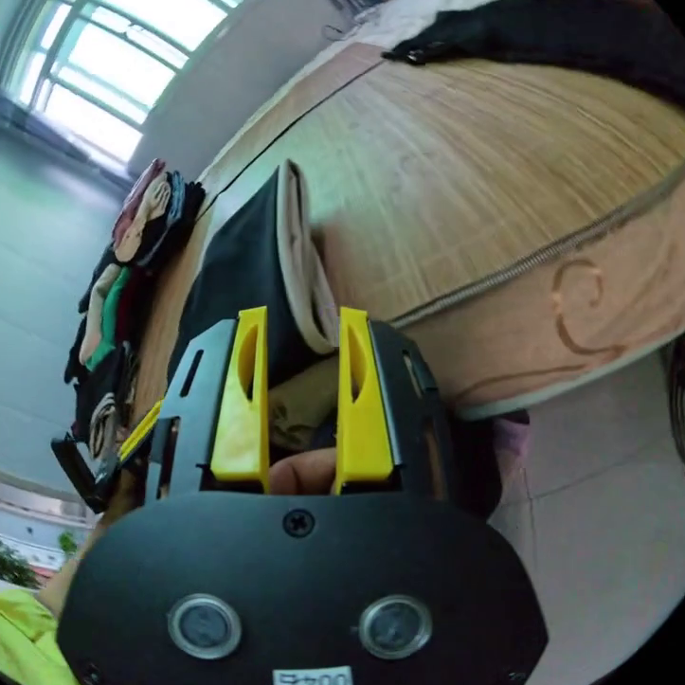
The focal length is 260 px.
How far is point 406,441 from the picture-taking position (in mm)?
71

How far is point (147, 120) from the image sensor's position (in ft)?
4.487

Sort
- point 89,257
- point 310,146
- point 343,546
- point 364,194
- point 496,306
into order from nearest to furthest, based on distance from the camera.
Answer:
point 343,546 < point 496,306 < point 364,194 < point 310,146 < point 89,257

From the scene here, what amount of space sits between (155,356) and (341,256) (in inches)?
24.12

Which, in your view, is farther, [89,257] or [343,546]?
[89,257]

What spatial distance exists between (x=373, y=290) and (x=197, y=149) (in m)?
2.570

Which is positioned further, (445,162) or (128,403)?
(128,403)

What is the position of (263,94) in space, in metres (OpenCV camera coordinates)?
(-0.549, -1.923, 1.428)

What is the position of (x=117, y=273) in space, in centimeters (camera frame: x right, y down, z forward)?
(-89.5, -26.9, 79.1)

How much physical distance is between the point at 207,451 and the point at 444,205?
25.8 centimetres

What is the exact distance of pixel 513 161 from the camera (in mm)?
183

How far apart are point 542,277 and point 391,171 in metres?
0.218

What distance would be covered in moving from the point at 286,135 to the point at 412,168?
1.759ft

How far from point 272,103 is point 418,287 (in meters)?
1.412

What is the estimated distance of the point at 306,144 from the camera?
47.6 centimetres

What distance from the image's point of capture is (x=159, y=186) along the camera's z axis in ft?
2.422

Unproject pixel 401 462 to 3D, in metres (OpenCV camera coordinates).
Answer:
(0.016, 0.032, 0.066)

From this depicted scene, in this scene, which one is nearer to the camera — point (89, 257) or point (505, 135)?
point (505, 135)

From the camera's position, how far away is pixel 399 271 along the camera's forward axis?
0.228 meters

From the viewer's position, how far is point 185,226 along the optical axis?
0.805 m

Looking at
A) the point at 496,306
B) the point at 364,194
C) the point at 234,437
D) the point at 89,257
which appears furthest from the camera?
the point at 89,257

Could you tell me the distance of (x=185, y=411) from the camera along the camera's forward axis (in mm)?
69

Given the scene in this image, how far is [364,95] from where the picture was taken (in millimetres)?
415
